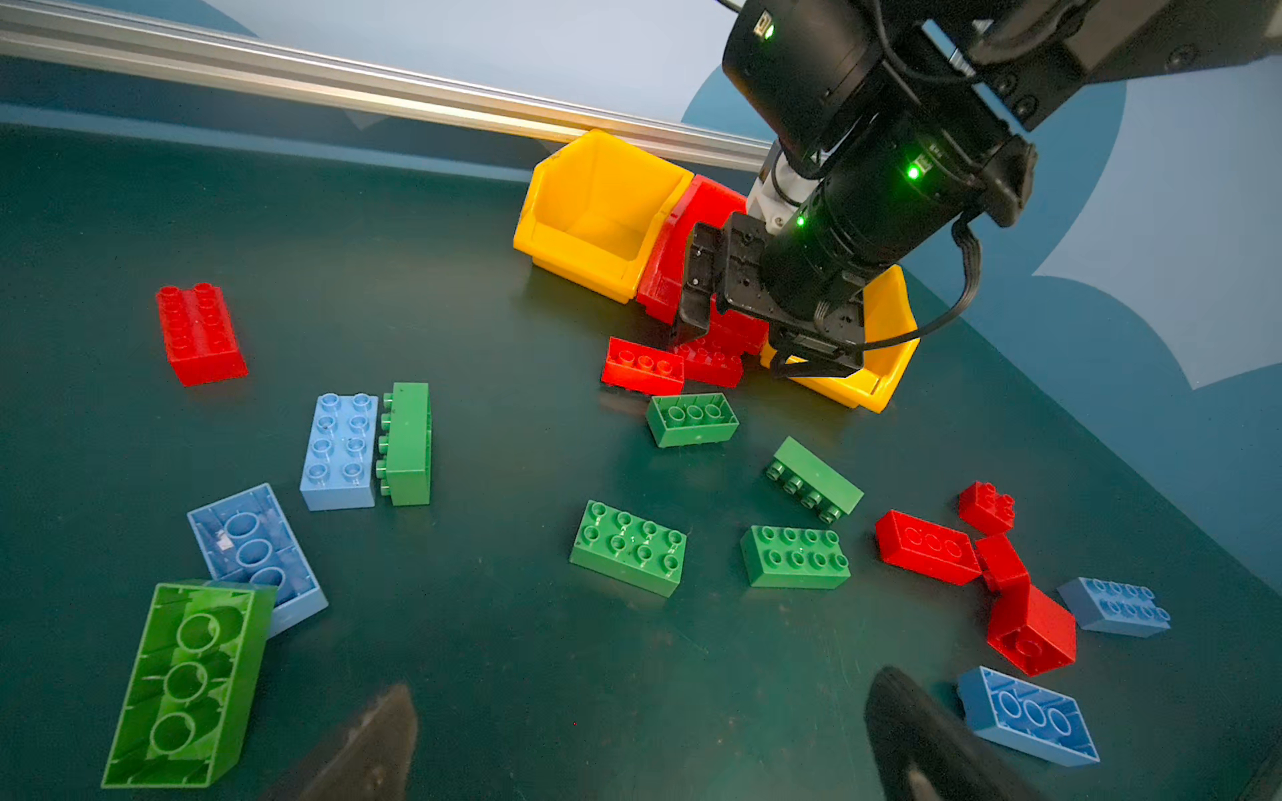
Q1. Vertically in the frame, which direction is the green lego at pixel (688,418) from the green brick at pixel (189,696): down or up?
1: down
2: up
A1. 2

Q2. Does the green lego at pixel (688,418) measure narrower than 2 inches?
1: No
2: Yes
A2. 2

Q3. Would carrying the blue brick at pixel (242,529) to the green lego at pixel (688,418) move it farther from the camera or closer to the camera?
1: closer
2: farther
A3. 2

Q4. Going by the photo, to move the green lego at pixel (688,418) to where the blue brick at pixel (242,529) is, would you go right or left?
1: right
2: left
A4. 2

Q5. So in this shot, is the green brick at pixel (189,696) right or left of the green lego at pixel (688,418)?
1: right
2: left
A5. 2

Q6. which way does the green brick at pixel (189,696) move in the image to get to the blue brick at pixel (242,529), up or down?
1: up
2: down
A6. 1

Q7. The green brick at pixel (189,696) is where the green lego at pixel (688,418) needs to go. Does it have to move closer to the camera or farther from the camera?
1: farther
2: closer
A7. 2

